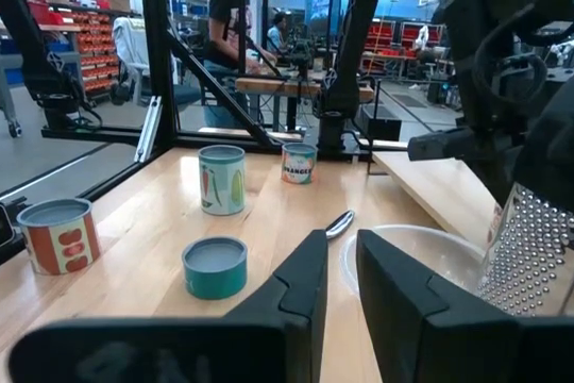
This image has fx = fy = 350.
Which side of the veg can near 222,157 do I put my fingers on to slide it closer to the gripper, right or left, in the camera view?
Left.
In the camera image, which one lacks the other on its right side: the small orange-lettered can near 54,221 or the veg can near 222,157?
The veg can.
If the camera panned right, would the small orange-lettered can near 54,221's distance from the centre of the view grow?
Yes.
